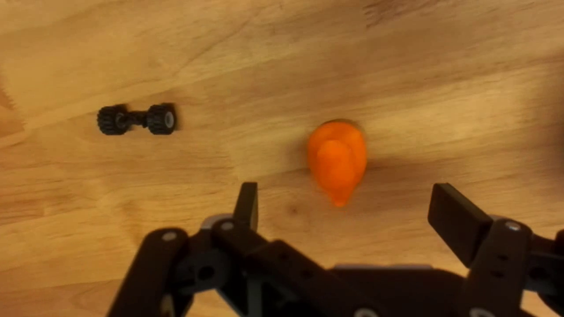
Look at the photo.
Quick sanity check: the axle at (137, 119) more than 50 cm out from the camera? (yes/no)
no

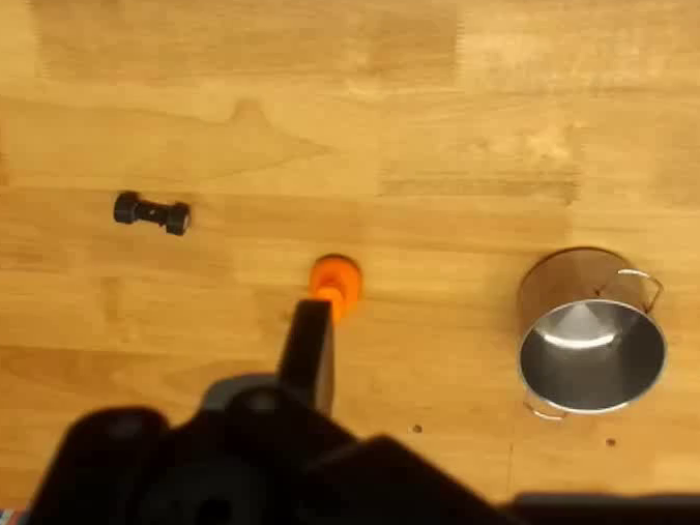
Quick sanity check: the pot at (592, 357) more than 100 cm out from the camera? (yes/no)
no

